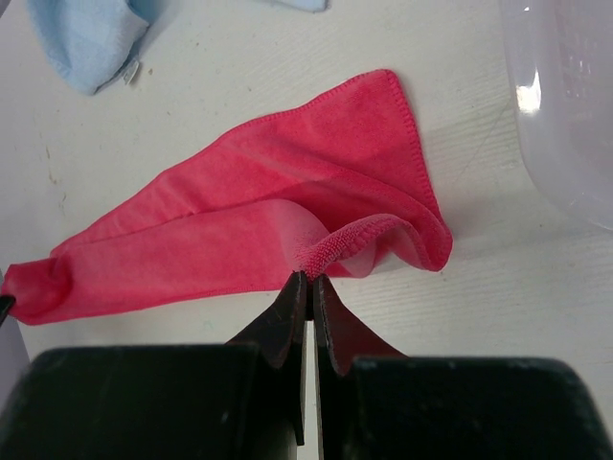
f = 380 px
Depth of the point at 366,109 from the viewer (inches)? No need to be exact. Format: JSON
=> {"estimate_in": 10}
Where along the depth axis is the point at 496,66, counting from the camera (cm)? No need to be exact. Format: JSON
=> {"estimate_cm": 21}
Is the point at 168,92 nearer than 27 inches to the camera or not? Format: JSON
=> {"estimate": true}
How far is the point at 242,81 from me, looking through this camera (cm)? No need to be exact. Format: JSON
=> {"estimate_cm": 31}
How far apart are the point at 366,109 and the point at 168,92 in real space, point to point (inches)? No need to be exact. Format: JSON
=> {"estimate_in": 8}
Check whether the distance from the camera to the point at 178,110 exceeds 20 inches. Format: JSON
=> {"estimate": false}
